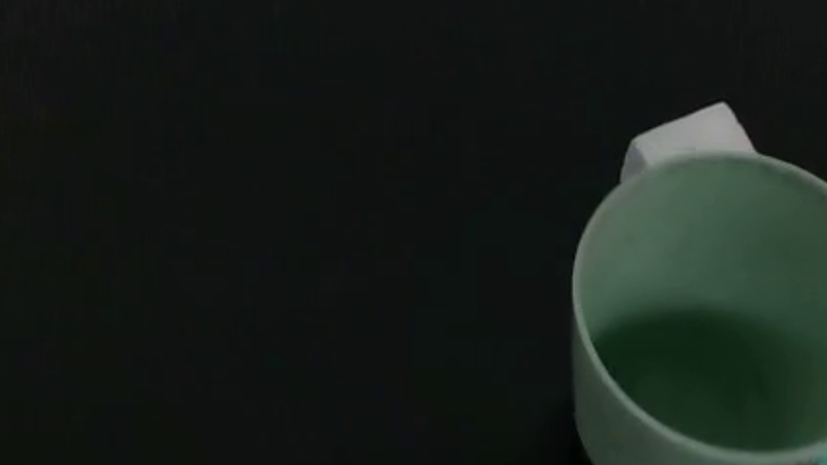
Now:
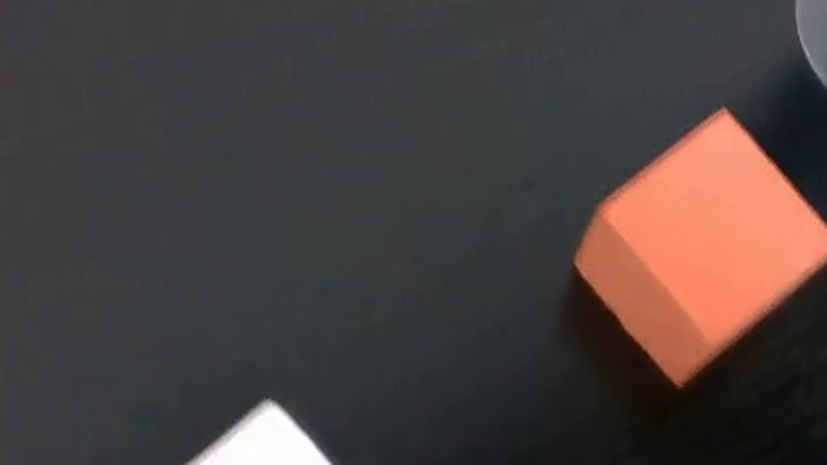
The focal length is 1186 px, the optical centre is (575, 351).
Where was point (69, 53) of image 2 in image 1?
out of view
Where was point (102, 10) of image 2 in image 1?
out of view
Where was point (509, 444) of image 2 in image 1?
out of view
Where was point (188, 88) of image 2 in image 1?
out of view
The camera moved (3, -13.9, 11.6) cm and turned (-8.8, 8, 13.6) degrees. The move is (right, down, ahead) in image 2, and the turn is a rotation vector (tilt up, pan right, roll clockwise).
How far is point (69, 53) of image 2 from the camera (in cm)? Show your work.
Same point in image 1: out of view, so can't triangulate
Depth by eye ≈ 29.4 cm
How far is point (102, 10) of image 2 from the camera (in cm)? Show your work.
Same point in image 1: out of view, so can't triangulate
Depth by eye ≈ 29.8 cm
